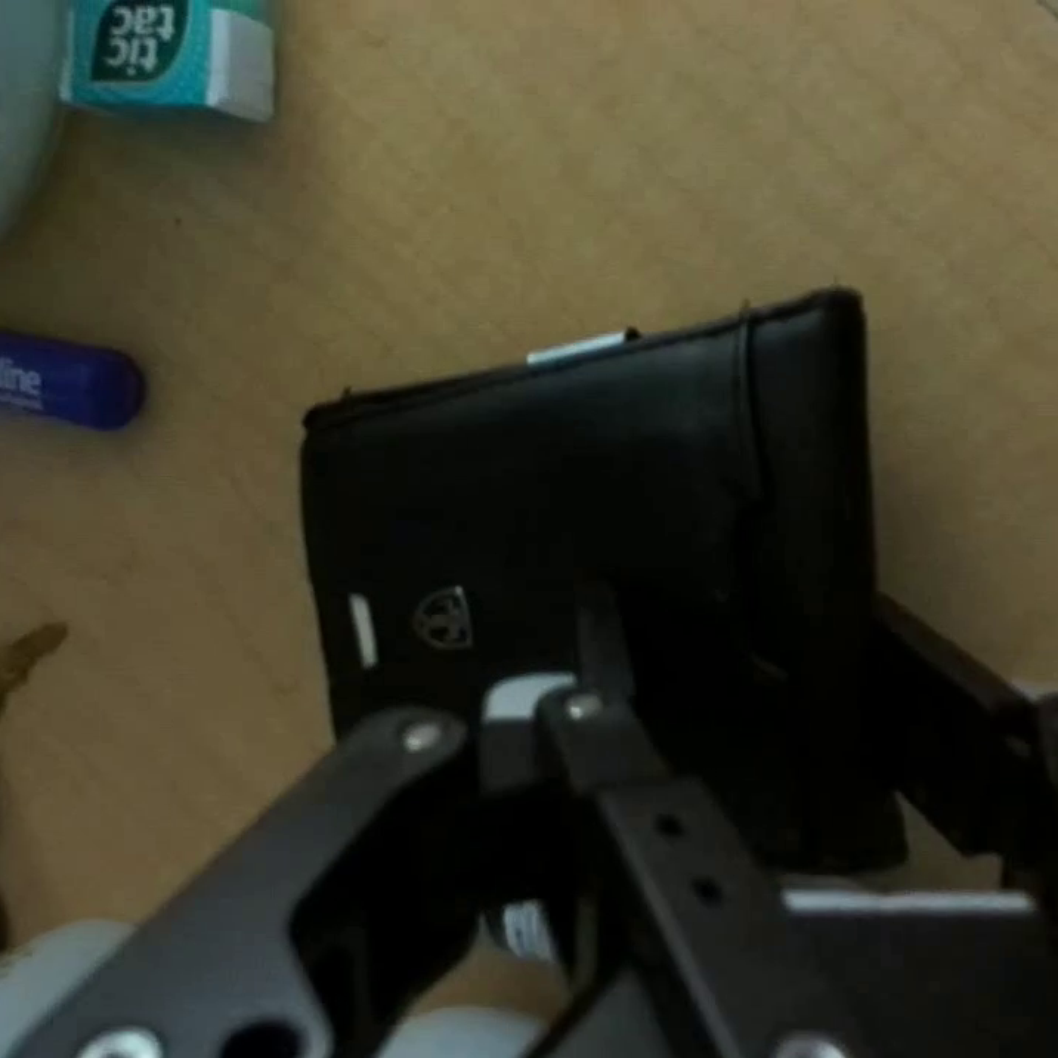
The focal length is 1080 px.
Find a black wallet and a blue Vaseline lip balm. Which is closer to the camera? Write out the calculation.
Black wallet: pixel (640, 470), depth ~ 15.8 cm
Blue Vaseline lip balm: pixel (3, 371), depth ~ 23.7 cm
Compare the depths: 15.8 < 23.7
Closer: black wallet
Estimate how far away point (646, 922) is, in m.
0.085
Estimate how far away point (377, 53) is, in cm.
21.0
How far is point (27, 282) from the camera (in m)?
0.255
